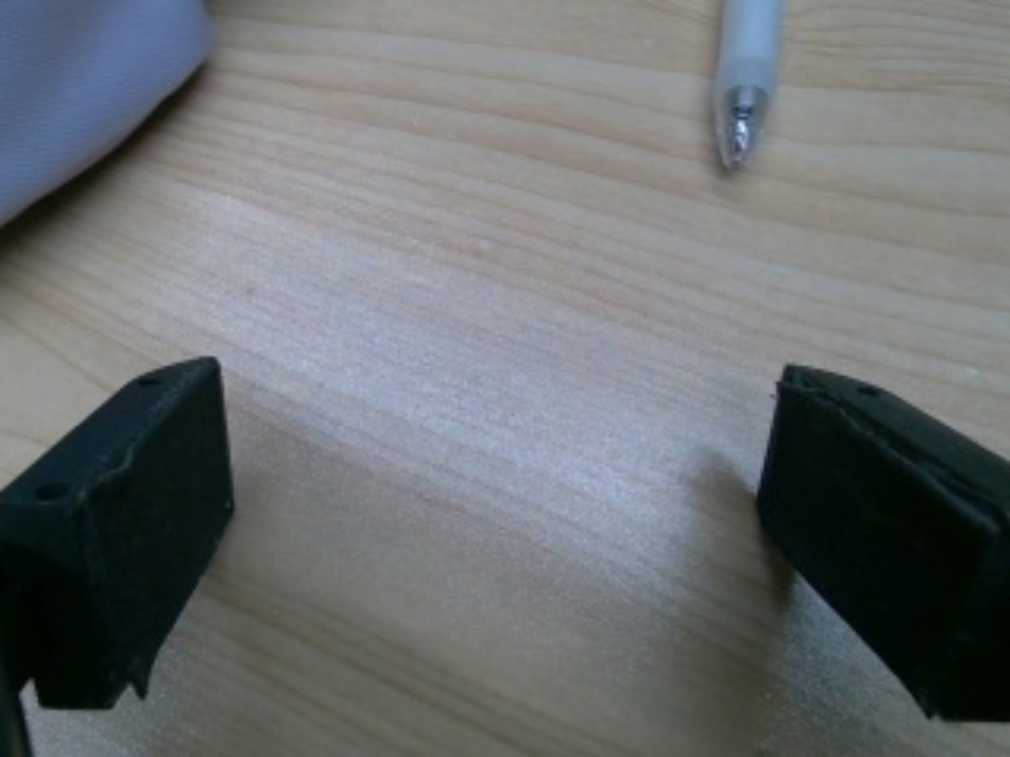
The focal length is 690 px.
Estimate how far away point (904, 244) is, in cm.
12.5
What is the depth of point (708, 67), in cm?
14.6
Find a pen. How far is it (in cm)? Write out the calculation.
Location: (752, 45)
Edge pixels: (714, 80), (774, 87)
Size in pixels = √((774 − 714)² + (87 − 80)²) = 60 px
Actual size ≈ 1.1 cm
Distance = focal length × actual size ÷ size in pixels = 690 × 1.1 ÷ 60 = 12.7 cm
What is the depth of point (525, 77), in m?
0.144
